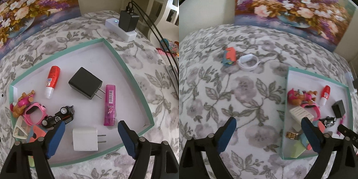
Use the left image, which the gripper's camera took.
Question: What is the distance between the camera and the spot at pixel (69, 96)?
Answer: ~181 millimeters.

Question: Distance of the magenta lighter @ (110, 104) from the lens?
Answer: ~159 millimeters.

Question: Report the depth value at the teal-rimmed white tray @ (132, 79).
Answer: ~163 millimeters.

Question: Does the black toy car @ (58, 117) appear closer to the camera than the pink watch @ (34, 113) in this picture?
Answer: Yep.

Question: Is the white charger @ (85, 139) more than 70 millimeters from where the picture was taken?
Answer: Yep.

